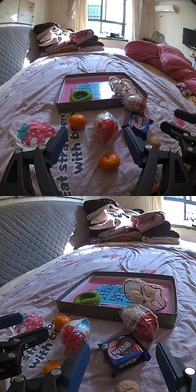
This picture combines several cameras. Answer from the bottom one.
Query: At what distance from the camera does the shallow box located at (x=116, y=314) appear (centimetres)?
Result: Approximately 28.0 centimeters.
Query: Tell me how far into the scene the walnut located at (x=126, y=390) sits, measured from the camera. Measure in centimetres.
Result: Approximately 13.3 centimeters.
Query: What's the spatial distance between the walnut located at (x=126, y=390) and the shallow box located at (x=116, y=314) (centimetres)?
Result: Approximately 16.6 centimeters.
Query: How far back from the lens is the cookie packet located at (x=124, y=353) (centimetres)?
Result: Approximately 18.5 centimeters.
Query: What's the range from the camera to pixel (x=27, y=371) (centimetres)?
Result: Approximately 20.2 centimeters.
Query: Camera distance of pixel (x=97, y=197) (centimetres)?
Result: Approximately 201.8 centimeters.
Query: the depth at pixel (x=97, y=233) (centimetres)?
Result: Approximately 146.1 centimeters.
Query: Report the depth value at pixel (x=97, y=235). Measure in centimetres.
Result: Approximately 147.6 centimeters.
